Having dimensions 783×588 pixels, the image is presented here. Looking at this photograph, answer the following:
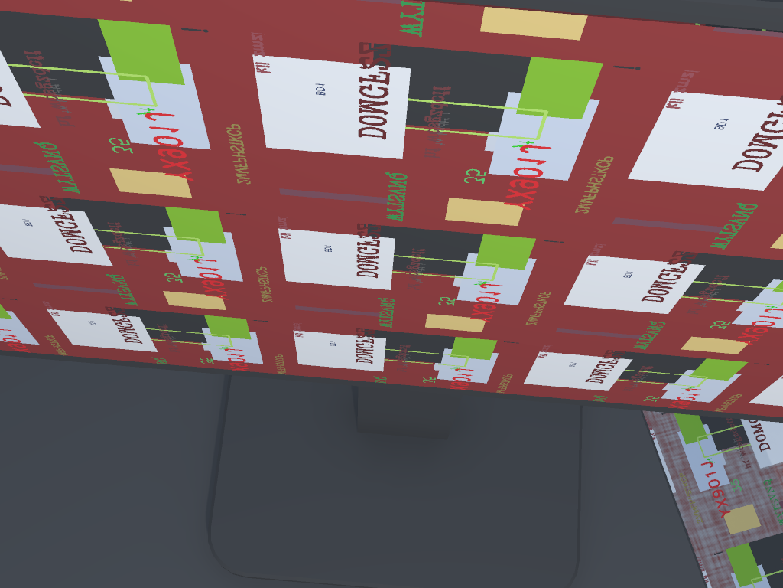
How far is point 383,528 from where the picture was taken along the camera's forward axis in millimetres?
661

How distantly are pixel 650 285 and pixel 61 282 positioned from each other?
0.230 meters

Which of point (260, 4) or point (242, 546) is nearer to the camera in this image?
point (260, 4)

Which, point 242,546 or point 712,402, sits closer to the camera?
point 712,402

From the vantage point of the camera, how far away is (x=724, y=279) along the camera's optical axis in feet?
1.287

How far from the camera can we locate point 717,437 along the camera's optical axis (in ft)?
5.179

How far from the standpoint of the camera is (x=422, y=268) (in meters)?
0.404

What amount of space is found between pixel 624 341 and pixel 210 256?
0.173 m

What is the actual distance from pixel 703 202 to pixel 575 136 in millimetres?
56

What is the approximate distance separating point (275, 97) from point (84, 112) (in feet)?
0.191

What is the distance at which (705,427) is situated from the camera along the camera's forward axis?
158.3 cm

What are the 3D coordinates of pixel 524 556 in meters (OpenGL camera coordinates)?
(0.078, -0.154, -0.658)

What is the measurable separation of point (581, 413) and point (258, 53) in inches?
18.00

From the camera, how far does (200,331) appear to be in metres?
0.493

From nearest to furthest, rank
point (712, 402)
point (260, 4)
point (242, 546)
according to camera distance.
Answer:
point (260, 4), point (712, 402), point (242, 546)

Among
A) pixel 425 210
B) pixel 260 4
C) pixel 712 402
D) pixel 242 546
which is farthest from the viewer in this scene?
pixel 242 546

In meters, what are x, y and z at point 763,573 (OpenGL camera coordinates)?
(0.503, -0.378, -1.513)

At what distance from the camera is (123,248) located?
0.409 meters

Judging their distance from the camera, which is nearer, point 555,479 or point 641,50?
point 641,50

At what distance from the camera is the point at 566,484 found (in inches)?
26.54

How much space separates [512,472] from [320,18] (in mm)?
454

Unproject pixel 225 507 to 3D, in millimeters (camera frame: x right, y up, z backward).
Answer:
(-98, -126, -662)

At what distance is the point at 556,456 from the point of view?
2.231 feet
